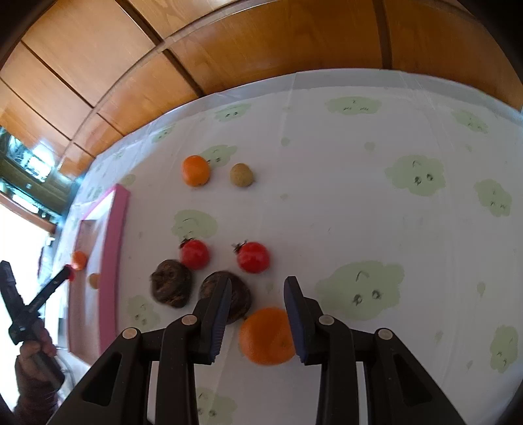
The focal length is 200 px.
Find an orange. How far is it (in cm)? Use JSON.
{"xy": [265, 337], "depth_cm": 11.0}
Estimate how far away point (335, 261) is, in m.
0.14
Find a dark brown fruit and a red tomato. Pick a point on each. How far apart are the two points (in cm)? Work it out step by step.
Dark brown fruit: at (171, 280), depth ≈ 16.9 cm
Red tomato: at (253, 257), depth ≈ 15.1 cm
Gap across the image ≈ 8.1 cm
Depth gap = 16.9 − 15.1 = 1.8 cm
Total distance = √(gap across the image² + depth gap²) = √(8.1² + 1.8²) = 8.3 cm
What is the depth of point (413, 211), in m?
0.13
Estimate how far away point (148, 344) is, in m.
0.06
